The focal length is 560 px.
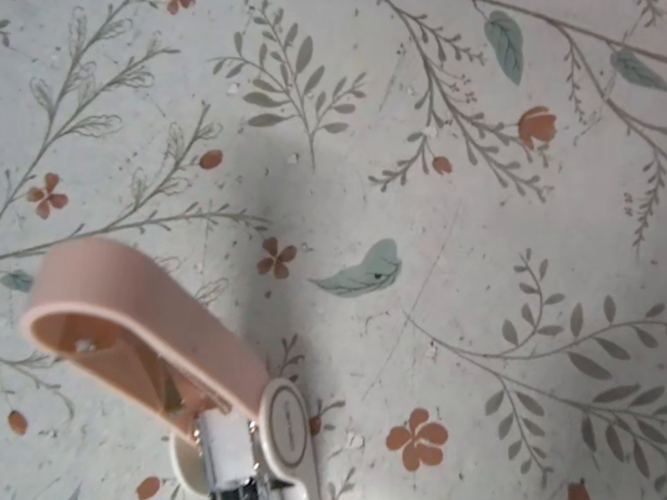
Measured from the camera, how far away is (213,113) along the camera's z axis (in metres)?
0.204

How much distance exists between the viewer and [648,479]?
0.133 m

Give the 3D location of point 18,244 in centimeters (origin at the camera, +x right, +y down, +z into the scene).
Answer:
(-9.9, 0.0, 22.0)

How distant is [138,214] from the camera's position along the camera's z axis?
20.6cm

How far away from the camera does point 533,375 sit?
0.491ft

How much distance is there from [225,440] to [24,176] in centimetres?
12.0

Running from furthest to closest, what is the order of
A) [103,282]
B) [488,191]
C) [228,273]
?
[228,273] > [488,191] > [103,282]

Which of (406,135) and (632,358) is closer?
(632,358)

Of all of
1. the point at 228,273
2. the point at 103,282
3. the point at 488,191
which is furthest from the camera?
the point at 228,273

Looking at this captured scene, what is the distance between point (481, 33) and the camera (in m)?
0.175

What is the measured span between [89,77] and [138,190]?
0.043 m

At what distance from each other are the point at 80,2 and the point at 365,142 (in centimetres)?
11.5

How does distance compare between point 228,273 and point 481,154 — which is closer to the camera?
point 481,154

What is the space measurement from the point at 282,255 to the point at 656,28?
13.1 centimetres

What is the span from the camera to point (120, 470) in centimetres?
19.1

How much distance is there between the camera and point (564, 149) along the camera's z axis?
6.25 inches

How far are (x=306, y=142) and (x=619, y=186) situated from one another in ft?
0.320

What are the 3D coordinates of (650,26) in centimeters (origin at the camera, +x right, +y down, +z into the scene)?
(9.4, -6.3, 15.6)

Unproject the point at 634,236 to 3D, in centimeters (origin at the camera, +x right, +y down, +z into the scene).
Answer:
(8.5, -0.4, 14.6)

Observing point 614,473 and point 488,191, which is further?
point 488,191

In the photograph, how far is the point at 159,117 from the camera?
21.1 cm

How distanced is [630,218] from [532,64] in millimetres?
54

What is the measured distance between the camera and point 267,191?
19.1 cm
